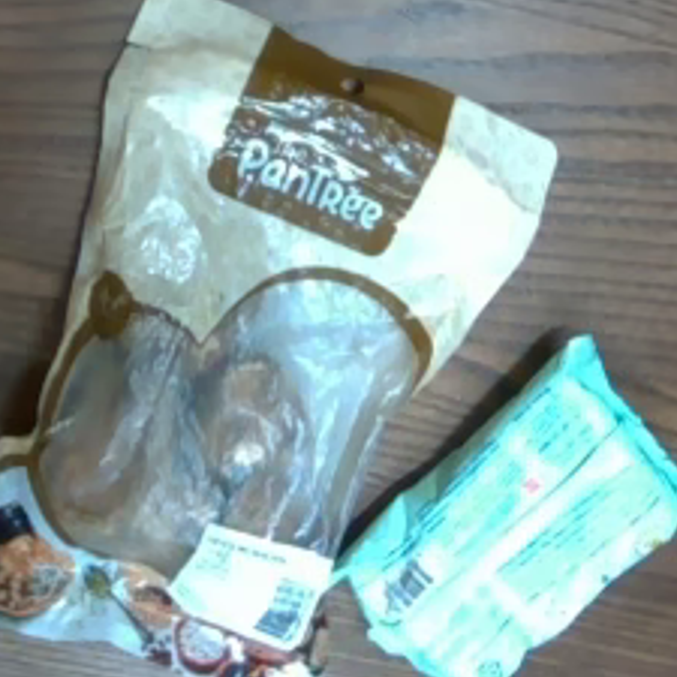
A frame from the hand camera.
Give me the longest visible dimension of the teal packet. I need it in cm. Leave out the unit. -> 12.2
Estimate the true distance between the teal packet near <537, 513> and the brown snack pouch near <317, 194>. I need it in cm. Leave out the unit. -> 13.6
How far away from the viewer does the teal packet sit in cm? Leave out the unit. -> 34.1
